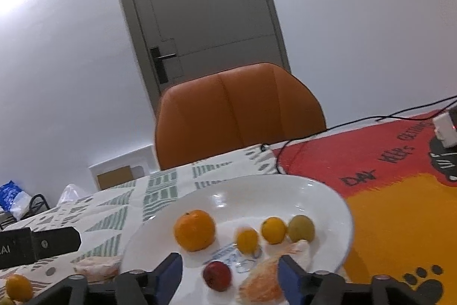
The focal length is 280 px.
### Tell me how wide the red fruit near x=217, y=273 is. I need it in mm.
Approx. 25 mm.

### depth of the yellow-green fruit near x=300, y=228
I need it in mm.
Approx. 237 mm.

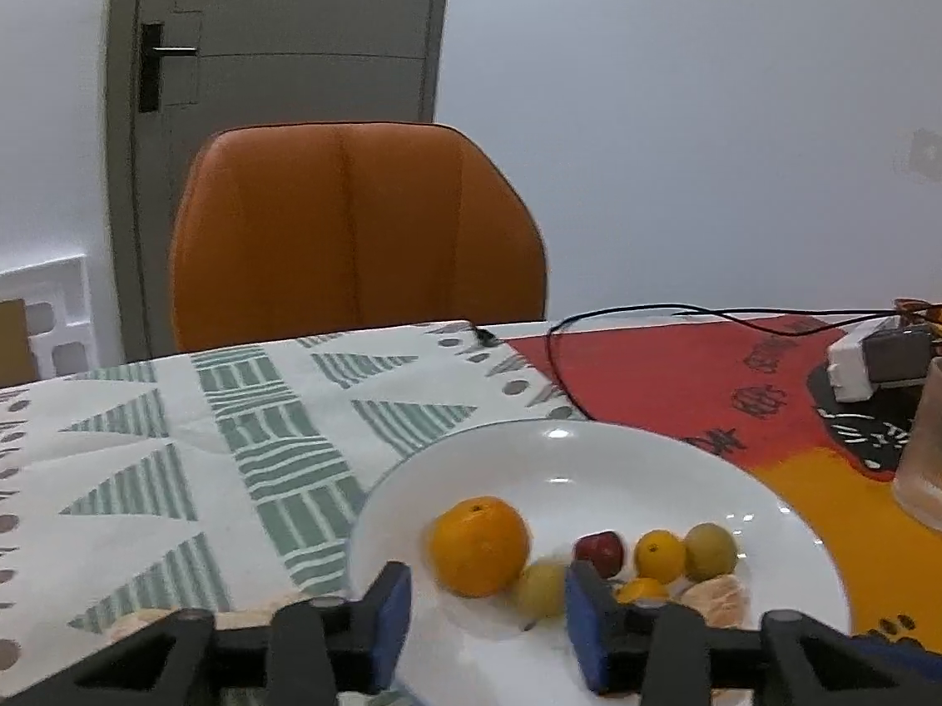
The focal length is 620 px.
### Tell me how wide the orange near x=481, y=540 is. I need it in mm.
Approx. 41 mm.

### depth of the orange near x=481, y=540
I need it in mm.
Approx. 247 mm.

